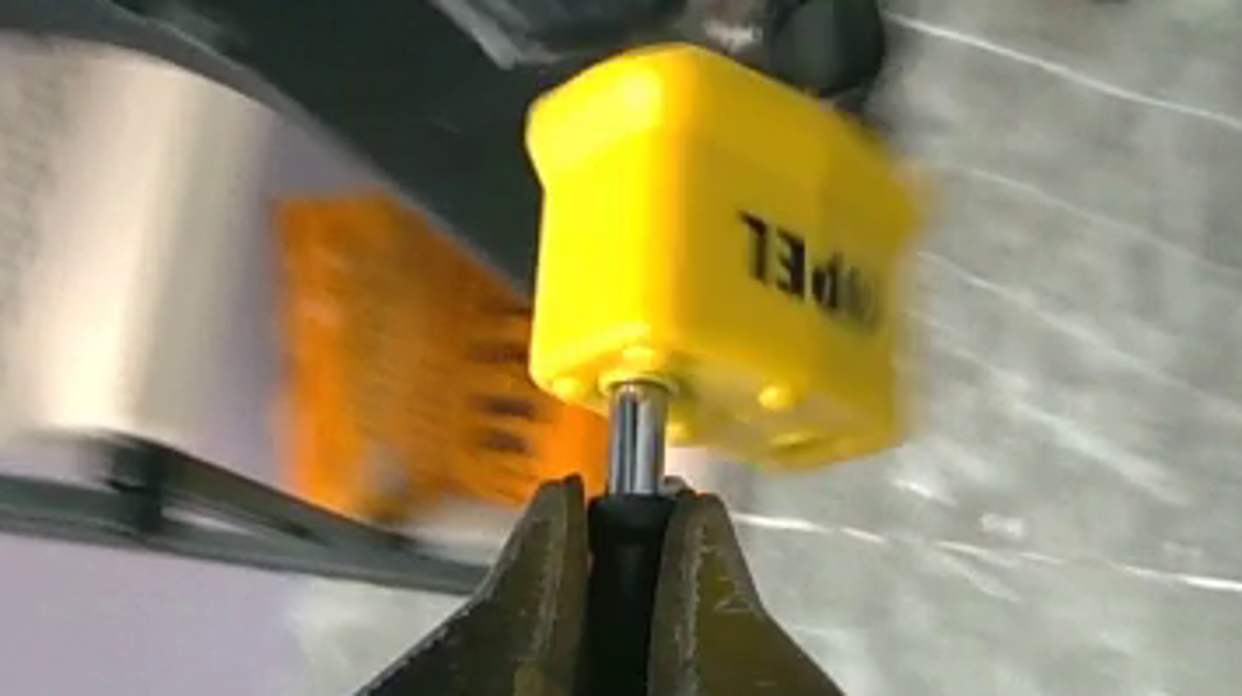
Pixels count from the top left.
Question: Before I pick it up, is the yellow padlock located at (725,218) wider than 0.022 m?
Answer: yes

